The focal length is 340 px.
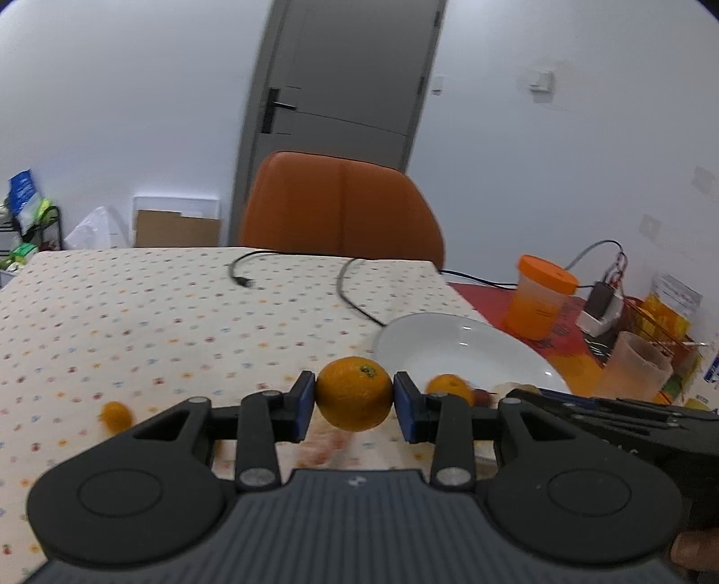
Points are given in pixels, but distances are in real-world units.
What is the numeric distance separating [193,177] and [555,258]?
1.518 meters

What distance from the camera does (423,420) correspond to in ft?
0.323

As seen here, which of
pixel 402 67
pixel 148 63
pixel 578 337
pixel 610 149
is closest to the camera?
pixel 578 337

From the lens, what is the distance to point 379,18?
47.97 inches

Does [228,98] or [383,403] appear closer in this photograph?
[383,403]

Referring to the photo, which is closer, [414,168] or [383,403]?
[383,403]

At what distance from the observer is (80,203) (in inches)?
46.70

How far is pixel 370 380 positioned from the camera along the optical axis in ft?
0.434

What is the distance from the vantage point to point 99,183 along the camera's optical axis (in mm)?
1188

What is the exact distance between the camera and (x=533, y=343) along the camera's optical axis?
1.438 ft

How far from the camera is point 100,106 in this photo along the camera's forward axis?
101.4cm

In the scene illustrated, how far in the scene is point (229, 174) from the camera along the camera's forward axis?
1.428 metres

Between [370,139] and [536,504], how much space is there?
5.636 ft

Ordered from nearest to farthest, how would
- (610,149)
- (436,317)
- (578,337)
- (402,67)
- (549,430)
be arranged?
(549,430) → (436,317) → (578,337) → (610,149) → (402,67)

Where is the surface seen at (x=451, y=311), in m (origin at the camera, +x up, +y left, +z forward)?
(-0.016, -0.132, 0.458)

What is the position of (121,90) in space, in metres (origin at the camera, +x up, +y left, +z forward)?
(0.964, 1.084, 1.023)

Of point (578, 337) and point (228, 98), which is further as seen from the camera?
point (228, 98)

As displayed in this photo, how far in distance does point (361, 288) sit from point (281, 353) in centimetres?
18.9

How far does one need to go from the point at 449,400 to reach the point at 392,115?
1.719 metres

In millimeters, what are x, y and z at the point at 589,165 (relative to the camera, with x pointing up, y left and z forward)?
(376, -647, 711)

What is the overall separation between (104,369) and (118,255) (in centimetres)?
24.6

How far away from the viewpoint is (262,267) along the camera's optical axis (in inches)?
17.50

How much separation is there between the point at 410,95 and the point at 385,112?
171 millimetres
